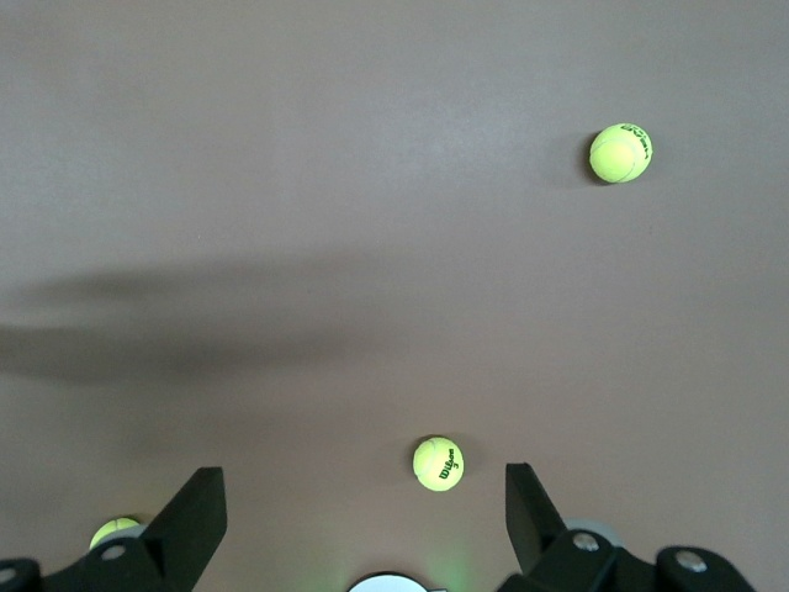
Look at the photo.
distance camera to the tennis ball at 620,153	21 inches
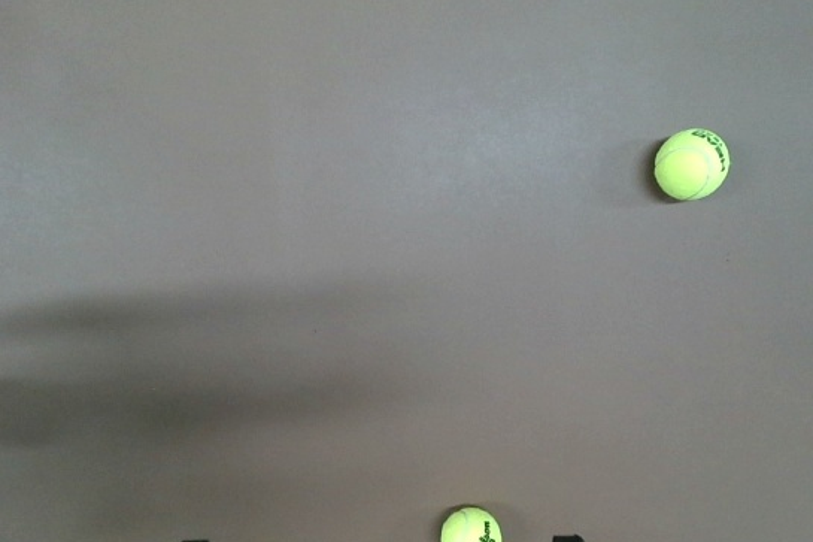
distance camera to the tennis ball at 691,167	21 inches
